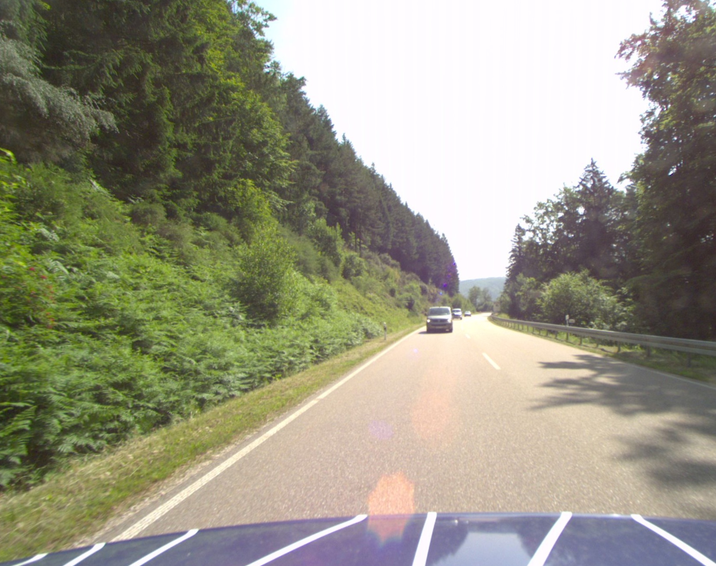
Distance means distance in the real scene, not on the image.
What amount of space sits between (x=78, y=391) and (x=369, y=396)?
14.6 feet

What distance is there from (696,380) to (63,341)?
1237 centimetres

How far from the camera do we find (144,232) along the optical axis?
15601mm

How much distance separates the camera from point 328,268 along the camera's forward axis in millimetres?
35792

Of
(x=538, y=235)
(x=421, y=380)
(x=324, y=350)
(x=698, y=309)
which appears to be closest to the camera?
(x=421, y=380)

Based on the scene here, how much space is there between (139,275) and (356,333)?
40.9ft

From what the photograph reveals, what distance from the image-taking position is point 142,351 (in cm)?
886

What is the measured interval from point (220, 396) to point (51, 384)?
10.7ft

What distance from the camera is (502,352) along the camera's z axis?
1444 cm

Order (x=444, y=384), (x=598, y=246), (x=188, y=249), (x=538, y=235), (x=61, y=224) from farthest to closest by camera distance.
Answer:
(x=538, y=235) > (x=598, y=246) > (x=188, y=249) > (x=61, y=224) > (x=444, y=384)

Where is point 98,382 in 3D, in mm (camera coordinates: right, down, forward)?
(-4059, 1650, 7252)

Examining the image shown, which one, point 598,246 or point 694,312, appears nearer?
point 694,312

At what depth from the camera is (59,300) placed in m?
8.20

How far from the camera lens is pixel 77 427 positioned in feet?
18.2

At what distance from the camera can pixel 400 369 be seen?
449 inches

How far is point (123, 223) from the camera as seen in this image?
14.9 metres

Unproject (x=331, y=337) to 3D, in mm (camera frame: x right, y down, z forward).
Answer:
(-917, 2333, 17072)

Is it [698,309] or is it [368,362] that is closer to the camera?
[368,362]

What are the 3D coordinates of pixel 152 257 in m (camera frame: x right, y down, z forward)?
(-6.86, -0.78, 15.58)

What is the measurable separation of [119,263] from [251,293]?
4760 mm

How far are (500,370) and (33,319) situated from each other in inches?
370

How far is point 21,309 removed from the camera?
6.57 metres

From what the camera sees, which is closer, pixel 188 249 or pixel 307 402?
pixel 307 402
